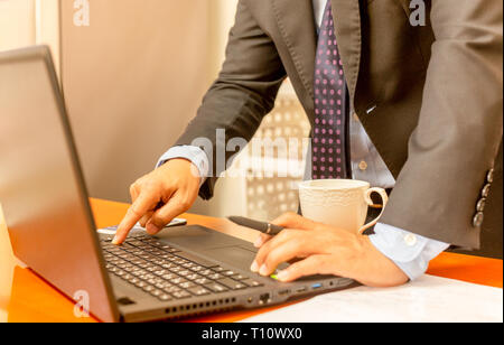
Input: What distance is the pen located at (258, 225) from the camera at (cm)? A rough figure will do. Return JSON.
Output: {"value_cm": 94}
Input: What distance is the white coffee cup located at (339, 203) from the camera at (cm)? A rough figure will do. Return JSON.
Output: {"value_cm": 102}
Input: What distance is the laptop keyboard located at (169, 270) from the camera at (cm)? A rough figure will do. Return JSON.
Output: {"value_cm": 94}
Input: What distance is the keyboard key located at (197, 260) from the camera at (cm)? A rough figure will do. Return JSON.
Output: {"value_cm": 98}
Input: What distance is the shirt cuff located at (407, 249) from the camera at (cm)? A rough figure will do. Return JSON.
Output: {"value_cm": 94}
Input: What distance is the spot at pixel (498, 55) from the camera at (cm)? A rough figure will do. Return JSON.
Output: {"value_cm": 91}
